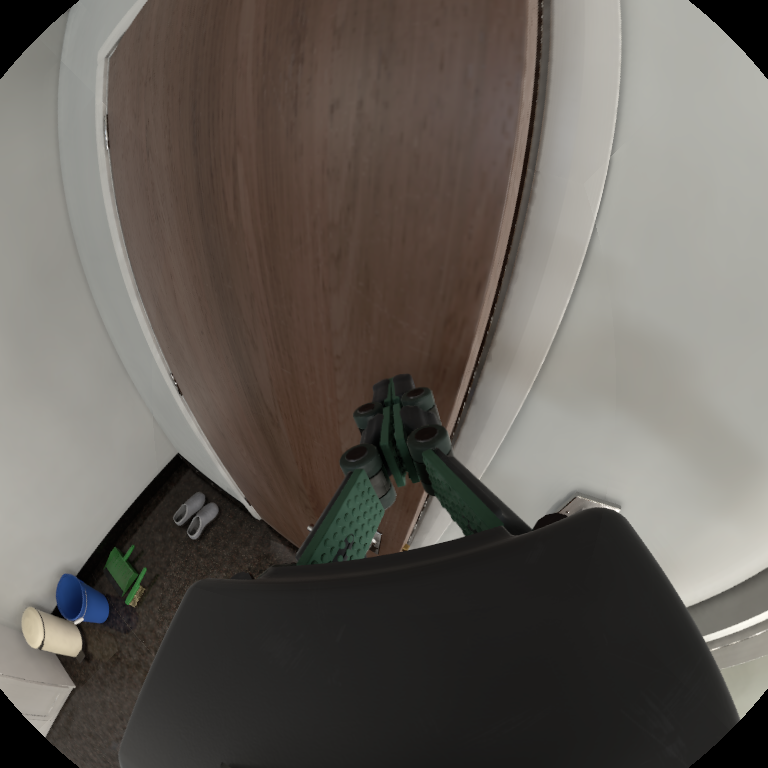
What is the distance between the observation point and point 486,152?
0.11 metres

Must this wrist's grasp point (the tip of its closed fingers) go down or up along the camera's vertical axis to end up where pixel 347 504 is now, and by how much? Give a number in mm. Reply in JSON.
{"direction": "down", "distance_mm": 26}

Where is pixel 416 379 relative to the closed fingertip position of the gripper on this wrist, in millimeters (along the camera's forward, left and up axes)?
(57, -17, 17)

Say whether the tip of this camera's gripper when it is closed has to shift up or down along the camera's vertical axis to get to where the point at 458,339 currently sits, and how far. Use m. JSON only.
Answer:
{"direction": "up", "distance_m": 0.042}

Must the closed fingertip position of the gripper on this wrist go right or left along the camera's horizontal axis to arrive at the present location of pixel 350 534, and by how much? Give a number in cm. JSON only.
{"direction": "left", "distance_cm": 1.9}

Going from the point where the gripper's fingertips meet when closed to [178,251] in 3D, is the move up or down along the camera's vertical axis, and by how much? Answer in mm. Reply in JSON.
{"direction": "up", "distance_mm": 202}

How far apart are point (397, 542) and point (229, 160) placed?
22.95 inches

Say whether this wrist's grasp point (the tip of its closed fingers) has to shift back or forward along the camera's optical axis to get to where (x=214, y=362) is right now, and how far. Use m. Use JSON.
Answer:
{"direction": "forward", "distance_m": 0.279}

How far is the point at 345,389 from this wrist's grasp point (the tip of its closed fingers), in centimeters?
12.3

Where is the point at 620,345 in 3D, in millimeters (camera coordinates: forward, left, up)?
(202, -209, 34)

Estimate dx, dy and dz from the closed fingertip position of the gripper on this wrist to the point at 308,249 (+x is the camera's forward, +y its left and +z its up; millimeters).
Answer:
(37, 66, 117)

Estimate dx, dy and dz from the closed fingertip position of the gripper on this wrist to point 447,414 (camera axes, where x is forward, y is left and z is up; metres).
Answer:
(0.060, -0.042, -0.011)

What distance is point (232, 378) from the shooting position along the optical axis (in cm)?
43.8

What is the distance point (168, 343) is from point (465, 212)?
0.72 metres

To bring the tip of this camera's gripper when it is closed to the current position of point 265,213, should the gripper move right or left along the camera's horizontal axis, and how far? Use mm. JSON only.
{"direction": "left", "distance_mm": 107}

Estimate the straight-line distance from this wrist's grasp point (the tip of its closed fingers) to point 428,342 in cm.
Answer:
5.6

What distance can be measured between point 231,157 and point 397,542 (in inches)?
22.99

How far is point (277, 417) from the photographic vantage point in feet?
1.37

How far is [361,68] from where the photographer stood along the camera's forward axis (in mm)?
101

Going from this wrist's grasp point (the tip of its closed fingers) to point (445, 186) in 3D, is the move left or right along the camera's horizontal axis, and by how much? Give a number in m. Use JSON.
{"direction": "right", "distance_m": 0.025}
